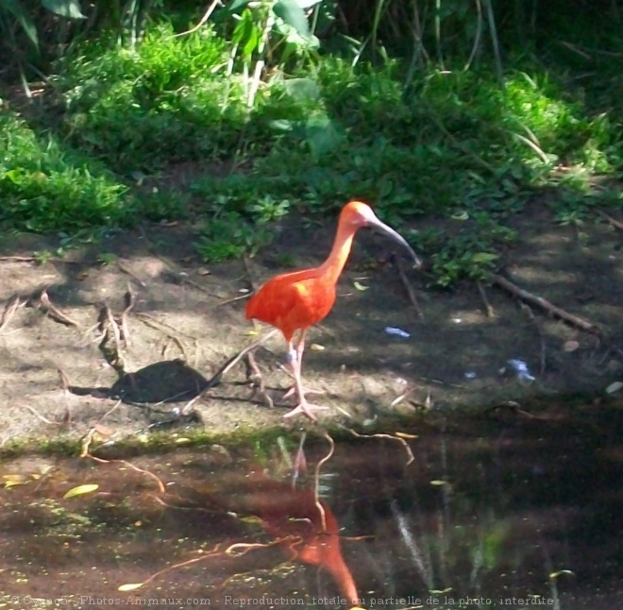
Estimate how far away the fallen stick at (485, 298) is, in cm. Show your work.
Endpoints: (479, 280), (492, 318)
True span ≈ 22.7 cm
Span in pixels = √((492 - 479)² + (318 - 280)²) = 40 px
Focal length ≈ 2380 px
Depth = focal length × true span / span in pixels = 2380 × 22.7 / 40 = 1350.7 cm
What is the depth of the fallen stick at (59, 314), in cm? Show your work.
Endpoints: (41, 291), (77, 328)
True span ≈ 28.9 cm
Span in pixels = √((77 - 41)² + (328 - 291)²) = 52 px
Depth = focal length × true span / span in pixels = 2380 × 28.9 / 52 = 1322.7 cm
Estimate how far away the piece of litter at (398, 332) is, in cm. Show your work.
Endpoints: (384, 329), (410, 335)
True span ≈ 14.7 cm
Span in pixels = √((410 - 384)² + (335 - 329)²) = 27 px
Depth = focal length × true span / span in pixels = 2380 × 14.7 / 27 = 1295.8 cm
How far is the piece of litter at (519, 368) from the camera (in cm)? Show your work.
Endpoints: (498, 370), (535, 379)
True span ≈ 20.5 cm
Span in pixels = √((535 - 498)² + (379 - 370)²) = 38 px
Depth = focal length × true span / span in pixels = 2380 × 20.5 / 38 = 1283.9 cm
